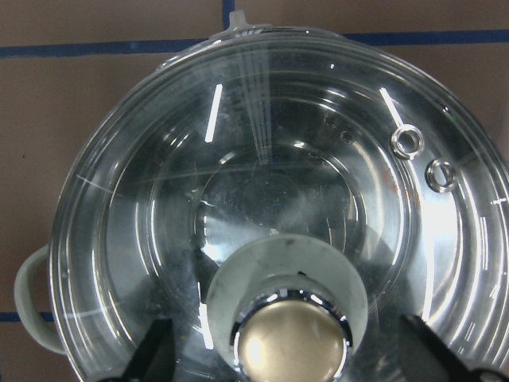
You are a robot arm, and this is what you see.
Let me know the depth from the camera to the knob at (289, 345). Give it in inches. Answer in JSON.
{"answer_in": 5.2}
